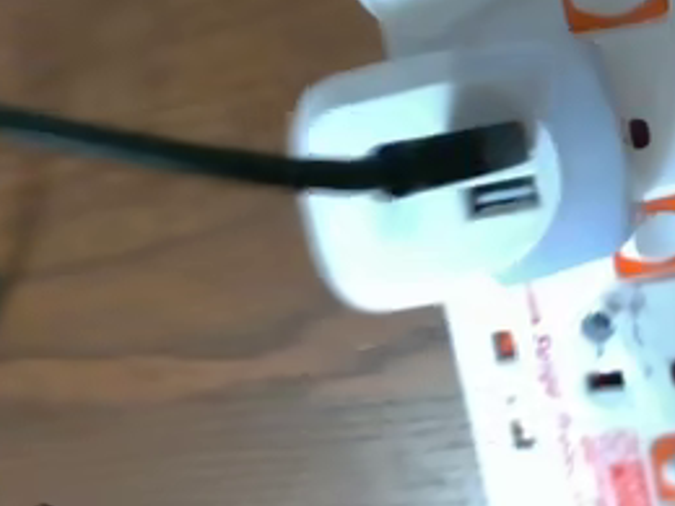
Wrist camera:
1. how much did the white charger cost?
can't tell from the photo
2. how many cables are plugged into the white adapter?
just one
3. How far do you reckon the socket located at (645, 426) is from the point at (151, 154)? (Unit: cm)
about 12.7 cm
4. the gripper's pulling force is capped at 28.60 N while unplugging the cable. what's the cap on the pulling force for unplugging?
28.60 N
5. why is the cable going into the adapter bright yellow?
it isn't yellow, the cable is a dark, nearly black colour.
